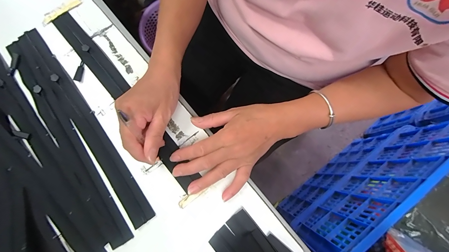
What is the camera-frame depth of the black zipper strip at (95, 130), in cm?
31.9
